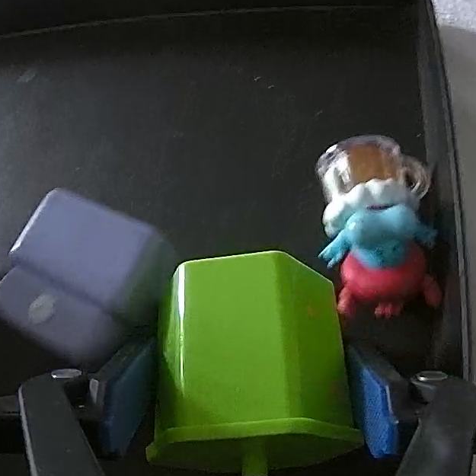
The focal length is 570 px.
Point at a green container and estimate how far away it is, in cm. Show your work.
Location: (250, 351)
Opposite edges: (158, 378), (344, 354)
Span in the image = sqrt((344 - 158)**2 + (378 - 354)**2) = 188 px
Real span ~ 4.2 cm
Distance from the camera = focal length * real span / span in the image = 570 * 4.2 / 188 = 12.7 cm
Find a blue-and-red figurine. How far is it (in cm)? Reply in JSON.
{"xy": [376, 237], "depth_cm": 17.1}
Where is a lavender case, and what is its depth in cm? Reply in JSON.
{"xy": [79, 275], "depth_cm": 15.8}
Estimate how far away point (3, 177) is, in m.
0.238
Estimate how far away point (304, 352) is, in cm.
11.9
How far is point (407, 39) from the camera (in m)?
0.238
